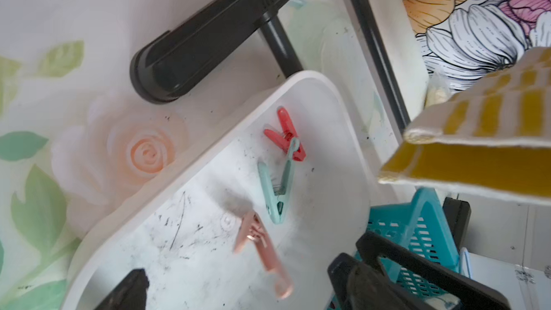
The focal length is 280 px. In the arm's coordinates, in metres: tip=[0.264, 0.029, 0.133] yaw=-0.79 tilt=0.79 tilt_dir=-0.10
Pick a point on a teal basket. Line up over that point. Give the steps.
Teal basket: at (412, 224)
Where the gripper would land: (140, 205)
Error right in the image ≈ 0.195 m
Error up in the image ≈ -0.027 m
Image right, in the arm's axes = (cos(yaw), sin(yaw)) = (cos(-0.79), sin(-0.79)) = (0.704, -0.710)
Image up, in the arm's axes = (-sin(yaw), cos(yaw)) = (0.710, 0.704)
Move = error right × image right + error up × image up = 0.195 × (0.704, -0.710) + (-0.027) × (0.710, 0.704) = (0.118, -0.157) m
New position = tip + move = (0.264, 0.029) + (0.118, -0.157) = (0.382, -0.128) m
Length of the move = √(0.118² + (-0.157)²) = 0.196 m
Lined up before the move (within 0.02 m)? 0.196 ≥ 0.02, so no
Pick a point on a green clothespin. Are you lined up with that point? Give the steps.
Green clothespin: at (276, 193)
Where the gripper would land: (140, 205)
Error right in the image ≈ 0.125 m
Error up in the image ≈ -0.009 m, ignoring height (the point only appears above the landing spot because of the viewpoint)
Image right, in the arm's axes = (cos(yaw), sin(yaw)) = (cos(-0.79), sin(-0.79)) = (0.704, -0.710)
Image up, in the arm's axes = (-sin(yaw), cos(yaw)) = (0.710, 0.704)
Move = error right × image right + error up × image up = 0.125 × (0.704, -0.710) + (-0.009) × (0.710, 0.704) = (0.082, -0.095) m
New position = tip + move = (0.264, 0.029) + (0.082, -0.095) = (0.346, -0.066) m
Length of the move = √(0.082² + (-0.095)²) = 0.125 m
Lined up (within 0.02 m)? 0.125 ≥ 0.02, so no
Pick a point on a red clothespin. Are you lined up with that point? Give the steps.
Red clothespin: at (282, 140)
Where the gripper would land: (140, 205)
Error right in the image ≈ 0.135 m
Error up in the image ≈ 0.040 m
Image right, in the arm's axes = (cos(yaw), sin(yaw)) = (cos(-0.79), sin(-0.79)) = (0.704, -0.710)
Image up, in the arm's axes = (-sin(yaw), cos(yaw)) = (0.710, 0.704)
Move = error right × image right + error up × image up = 0.135 × (0.704, -0.710) + 0.040 × (0.710, 0.704) = (0.123, -0.068) m
New position = tip + move = (0.264, 0.029) + (0.123, -0.068) = (0.387, -0.039) m
Length of the move = √(0.123² + (-0.068)²) = 0.141 m
Lined up (within 0.02 m)? 0.141 ≥ 0.02, so no
